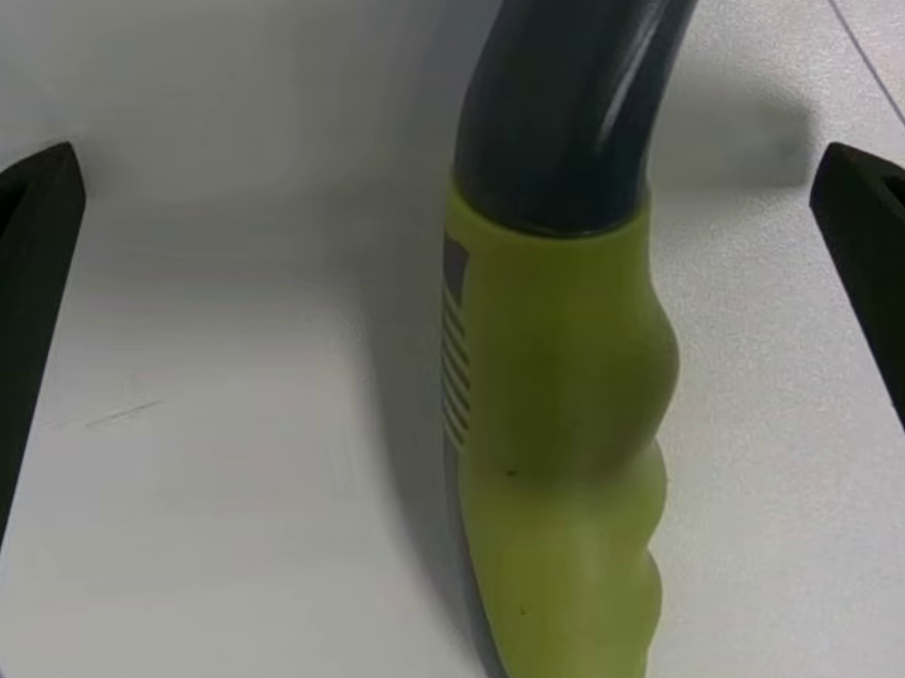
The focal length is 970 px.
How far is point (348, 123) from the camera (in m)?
0.126
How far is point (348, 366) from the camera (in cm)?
14.2
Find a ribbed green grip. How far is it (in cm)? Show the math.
Position in the image: (560, 462)
Edges: (454, 455), (662, 455)
Apparent size = 662 - 454 = 208 px
Physical size ~ 2.7 cm
Depth = focal length * physical size / apparent size = 970 * 2.7 / 208 = 12.6 cm
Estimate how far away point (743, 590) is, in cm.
16.5
